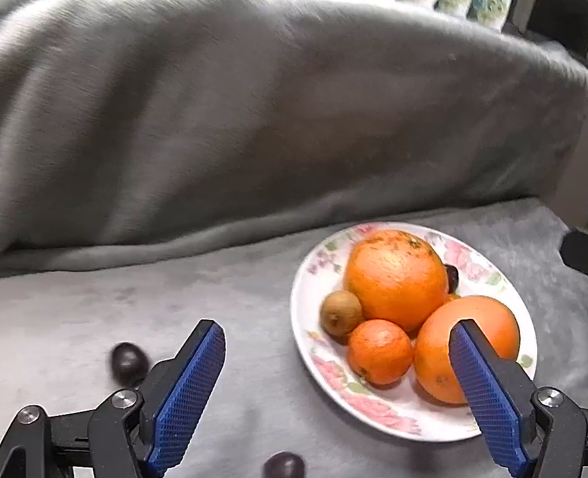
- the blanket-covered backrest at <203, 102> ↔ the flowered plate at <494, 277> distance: 25.6 cm
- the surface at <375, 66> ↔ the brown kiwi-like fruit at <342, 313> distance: 17.3 cm
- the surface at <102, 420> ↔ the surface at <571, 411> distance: 10.8 cm
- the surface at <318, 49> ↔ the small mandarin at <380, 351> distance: 19.2 cm
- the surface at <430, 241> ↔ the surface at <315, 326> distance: 13.2 cm
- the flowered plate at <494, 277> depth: 26.3 cm
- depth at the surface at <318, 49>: 21.3 cm
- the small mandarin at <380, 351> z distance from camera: 19.7 cm
